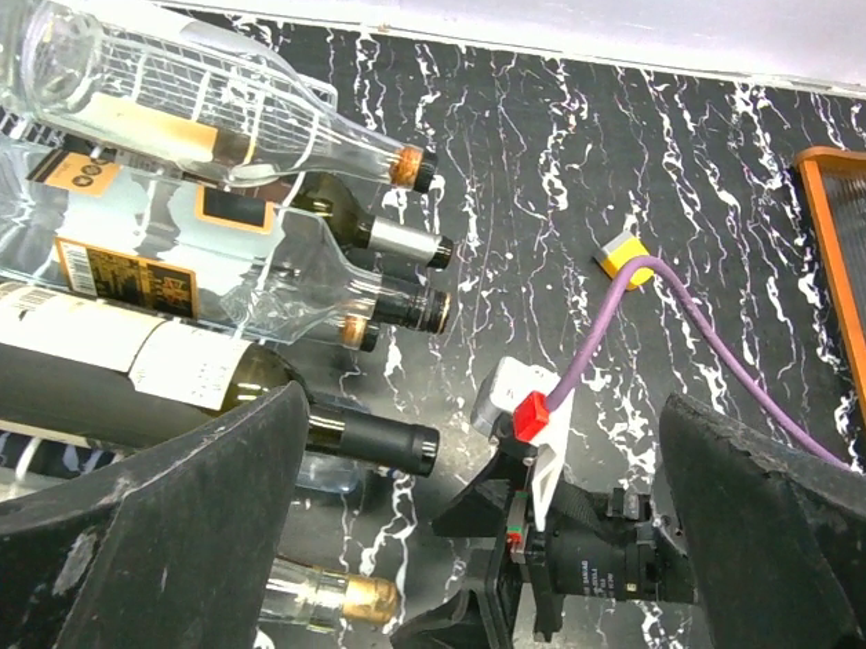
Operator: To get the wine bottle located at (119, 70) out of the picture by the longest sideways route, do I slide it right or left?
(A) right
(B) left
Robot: A
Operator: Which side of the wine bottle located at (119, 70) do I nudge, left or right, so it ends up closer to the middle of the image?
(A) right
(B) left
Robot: B
